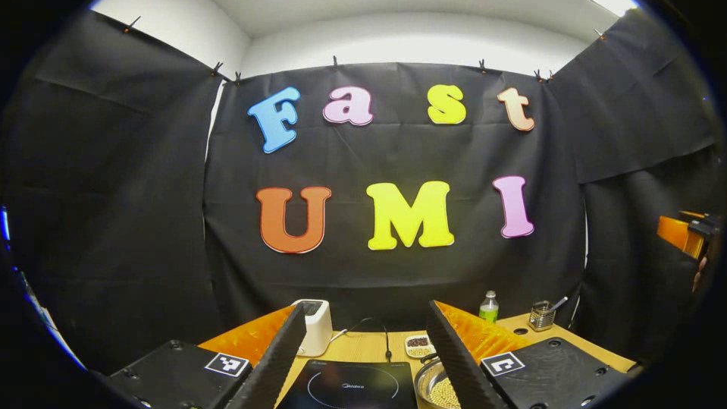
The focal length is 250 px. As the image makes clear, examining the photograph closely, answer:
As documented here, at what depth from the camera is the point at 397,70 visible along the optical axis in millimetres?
1030

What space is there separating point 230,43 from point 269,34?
1.536 feet

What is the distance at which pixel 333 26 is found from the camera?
5.892 feet

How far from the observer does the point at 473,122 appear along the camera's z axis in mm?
956

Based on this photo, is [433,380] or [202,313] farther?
[202,313]

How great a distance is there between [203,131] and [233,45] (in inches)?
67.10

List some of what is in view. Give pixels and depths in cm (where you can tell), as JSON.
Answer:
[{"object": "wooden table", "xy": [366, 344], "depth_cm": 65.6}, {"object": "white toaster", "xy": [314, 327], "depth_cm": 56.9}, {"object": "black induction cooktop", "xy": [347, 400]}, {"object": "small dish", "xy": [418, 343], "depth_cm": 62.0}]

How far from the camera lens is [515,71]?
101.4cm

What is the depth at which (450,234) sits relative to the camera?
0.89 metres

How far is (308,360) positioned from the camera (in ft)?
1.71

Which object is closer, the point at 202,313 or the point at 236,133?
the point at 202,313

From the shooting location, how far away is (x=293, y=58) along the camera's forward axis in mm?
1745

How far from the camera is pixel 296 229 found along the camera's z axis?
935 mm

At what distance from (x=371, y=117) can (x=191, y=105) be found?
0.88 meters

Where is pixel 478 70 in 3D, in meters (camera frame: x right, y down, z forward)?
(0.606, -0.805, 0.995)

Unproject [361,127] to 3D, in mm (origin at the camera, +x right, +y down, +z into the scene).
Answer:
(-8, -373, 992)

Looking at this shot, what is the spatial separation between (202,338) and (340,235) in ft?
2.62
